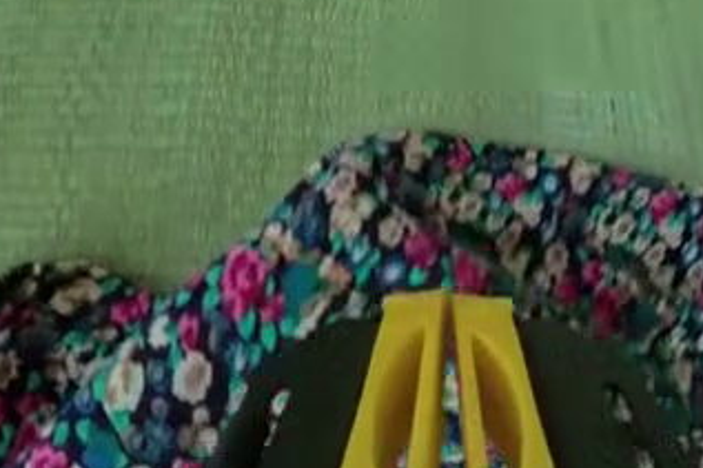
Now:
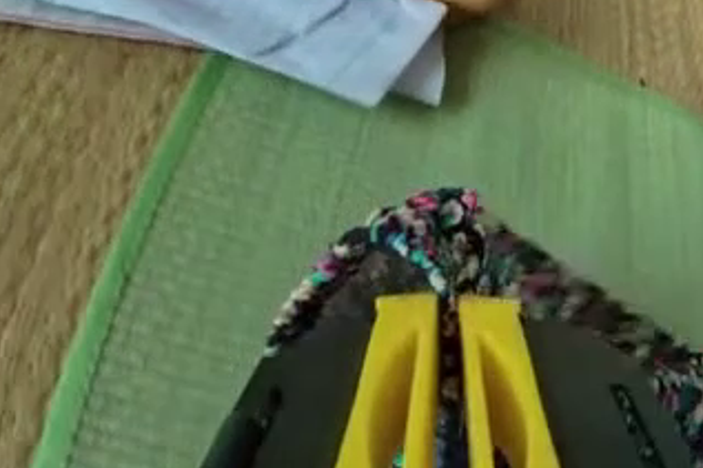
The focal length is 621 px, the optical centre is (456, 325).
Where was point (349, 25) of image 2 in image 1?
out of view
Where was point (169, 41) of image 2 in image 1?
out of view
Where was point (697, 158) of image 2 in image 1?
out of view
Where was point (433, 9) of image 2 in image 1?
out of view
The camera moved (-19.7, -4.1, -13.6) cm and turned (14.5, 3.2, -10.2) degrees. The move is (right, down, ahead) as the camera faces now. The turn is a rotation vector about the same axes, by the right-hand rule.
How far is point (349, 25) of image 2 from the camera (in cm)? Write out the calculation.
Same point in image 1: out of view, so can't triangulate
Estimated depth ≈ 35.2 cm
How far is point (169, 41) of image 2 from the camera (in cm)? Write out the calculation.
Same point in image 1: out of view, so can't triangulate
Estimated depth ≈ 32.5 cm
